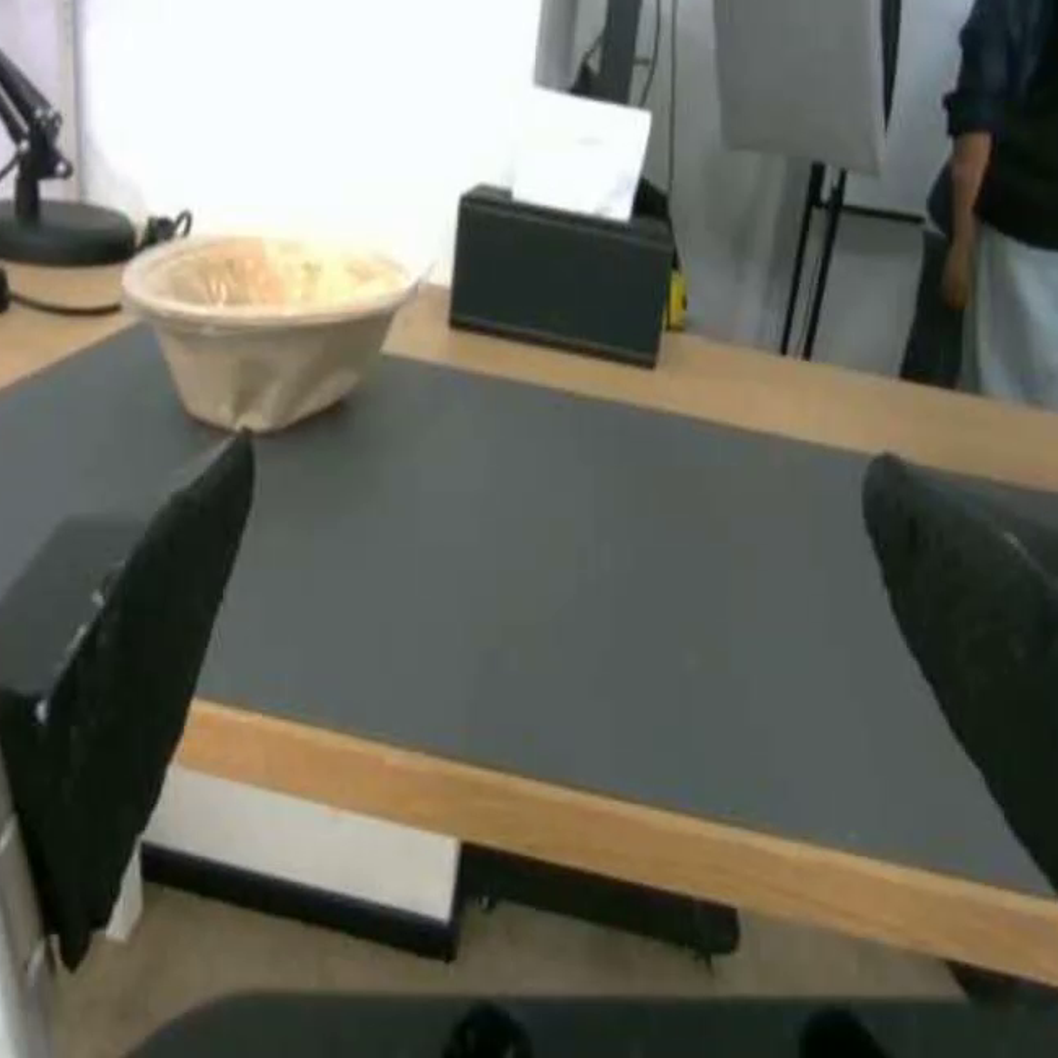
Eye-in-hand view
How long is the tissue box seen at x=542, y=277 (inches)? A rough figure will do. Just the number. 8
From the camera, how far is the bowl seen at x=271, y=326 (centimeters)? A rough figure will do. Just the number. 43
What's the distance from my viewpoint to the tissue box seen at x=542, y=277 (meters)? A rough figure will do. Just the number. 0.73
